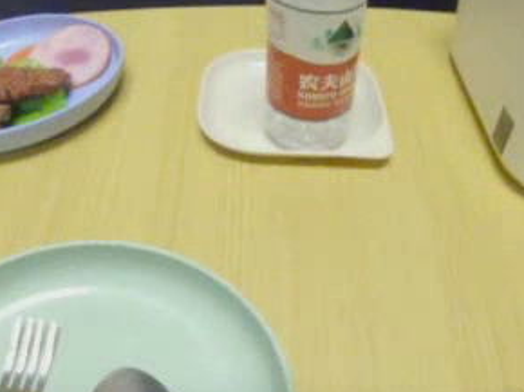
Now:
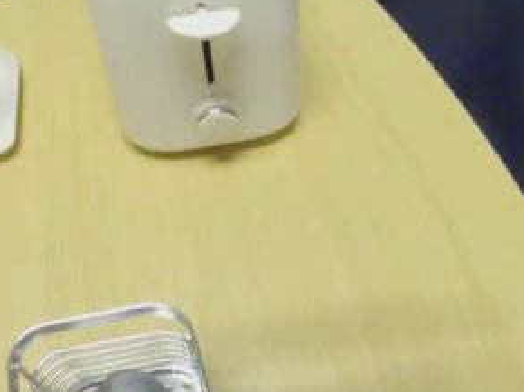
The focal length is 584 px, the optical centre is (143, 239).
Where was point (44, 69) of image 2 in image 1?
[403, 88]
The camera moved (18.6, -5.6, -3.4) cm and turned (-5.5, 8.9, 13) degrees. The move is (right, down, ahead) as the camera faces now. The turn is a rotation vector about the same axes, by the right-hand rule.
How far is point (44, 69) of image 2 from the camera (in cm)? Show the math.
Same point in image 1: (403, 88)
Lens distortion: too large to triangulate
Depth ~ 47.4 cm
